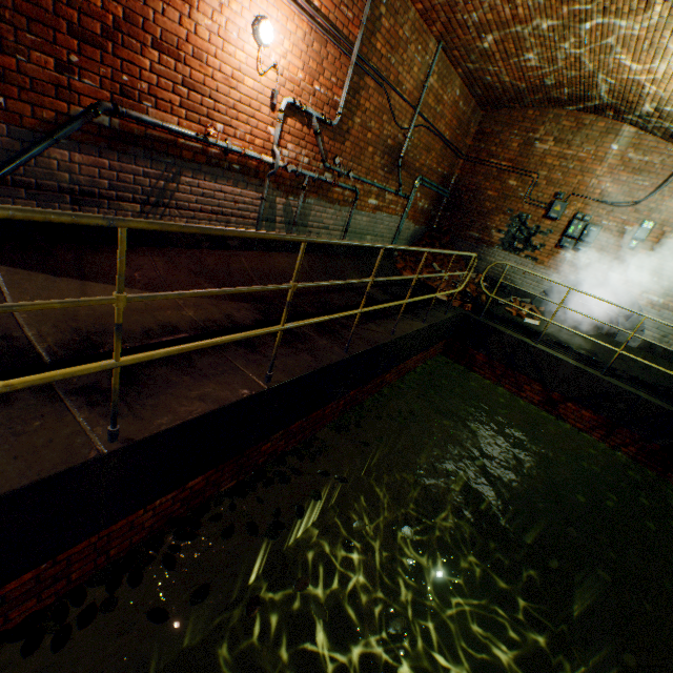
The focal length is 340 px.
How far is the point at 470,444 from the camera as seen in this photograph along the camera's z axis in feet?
27.1

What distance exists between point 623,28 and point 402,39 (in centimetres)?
305

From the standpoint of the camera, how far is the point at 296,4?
3.81 m

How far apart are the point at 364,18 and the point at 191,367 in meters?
5.13

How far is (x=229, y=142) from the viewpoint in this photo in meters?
3.94

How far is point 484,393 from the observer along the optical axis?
787cm

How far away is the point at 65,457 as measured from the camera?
1.83m

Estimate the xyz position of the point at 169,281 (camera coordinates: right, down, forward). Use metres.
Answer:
(-1.81, -0.60, 3.65)

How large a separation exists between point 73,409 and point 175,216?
2.62 m

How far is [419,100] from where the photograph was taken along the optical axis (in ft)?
21.2

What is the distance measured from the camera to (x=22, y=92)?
8.45ft

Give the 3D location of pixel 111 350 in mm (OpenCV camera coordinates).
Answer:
(-1717, 109, 2574)

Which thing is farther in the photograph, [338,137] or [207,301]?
[338,137]

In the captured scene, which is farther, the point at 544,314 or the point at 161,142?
the point at 544,314

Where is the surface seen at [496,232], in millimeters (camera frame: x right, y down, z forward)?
(4352, -2811, 9133)

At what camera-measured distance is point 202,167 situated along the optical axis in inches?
154

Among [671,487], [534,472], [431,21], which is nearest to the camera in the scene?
[431,21]

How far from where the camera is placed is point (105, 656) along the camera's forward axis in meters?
3.09

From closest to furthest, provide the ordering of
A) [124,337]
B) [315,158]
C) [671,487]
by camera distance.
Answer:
[124,337], [315,158], [671,487]

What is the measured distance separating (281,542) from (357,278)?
487 cm

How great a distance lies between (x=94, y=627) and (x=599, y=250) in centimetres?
1067

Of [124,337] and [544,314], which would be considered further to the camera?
[544,314]

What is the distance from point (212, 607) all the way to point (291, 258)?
517 cm
